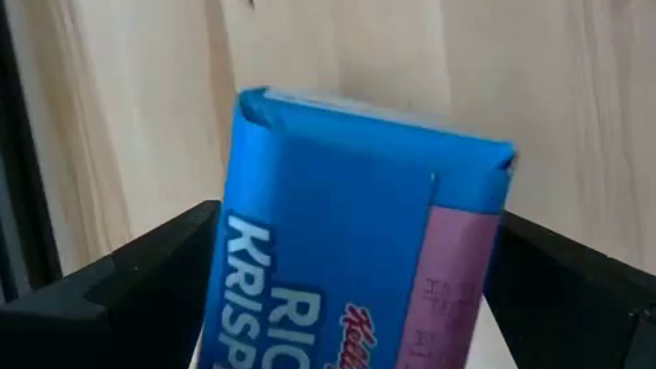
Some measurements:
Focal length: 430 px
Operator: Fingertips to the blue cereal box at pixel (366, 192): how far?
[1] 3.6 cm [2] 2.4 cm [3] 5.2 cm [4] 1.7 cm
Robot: 3
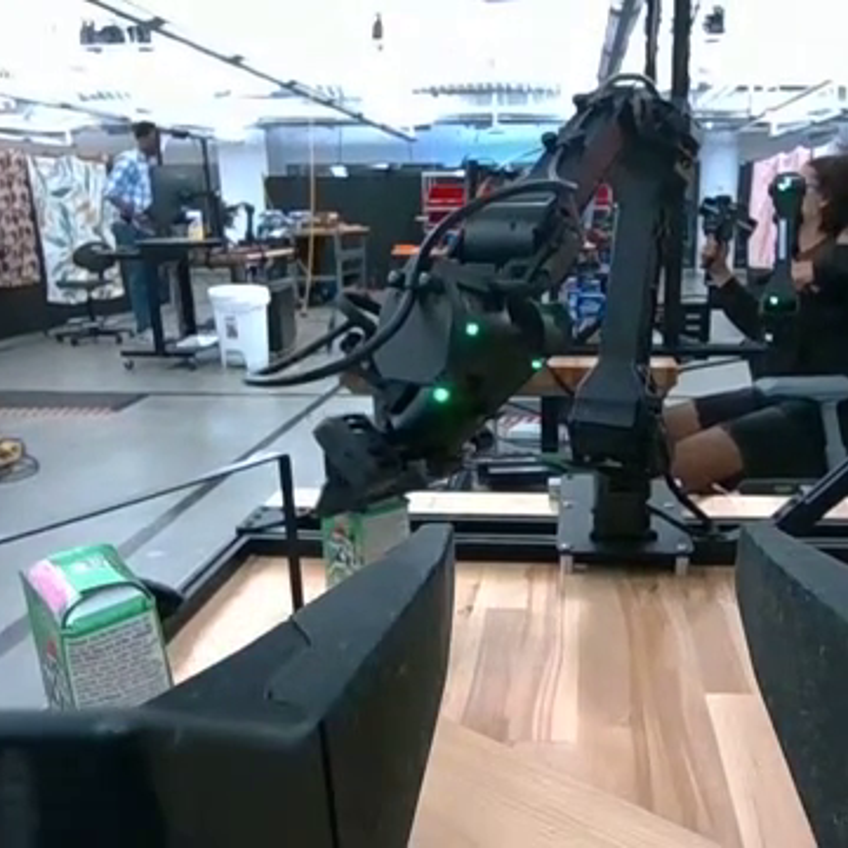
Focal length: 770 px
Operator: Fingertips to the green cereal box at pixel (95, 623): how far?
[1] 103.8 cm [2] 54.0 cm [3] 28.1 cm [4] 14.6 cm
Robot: 3
